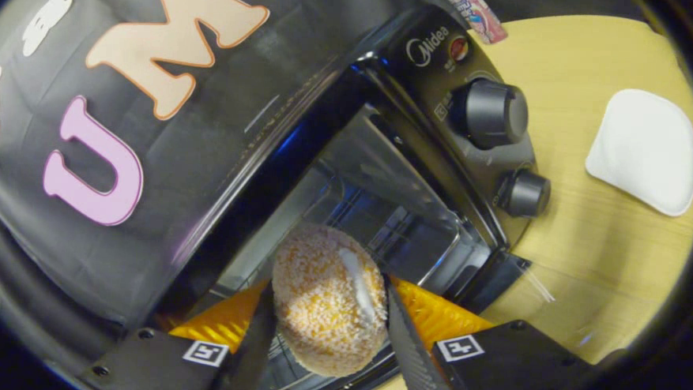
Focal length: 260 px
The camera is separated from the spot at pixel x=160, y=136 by 424 mm.
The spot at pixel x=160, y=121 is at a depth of 415 mm.
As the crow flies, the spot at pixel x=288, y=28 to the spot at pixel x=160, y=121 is 369 mm.
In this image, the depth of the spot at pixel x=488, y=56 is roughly 359 mm.
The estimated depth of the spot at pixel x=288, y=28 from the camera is 461 mm.
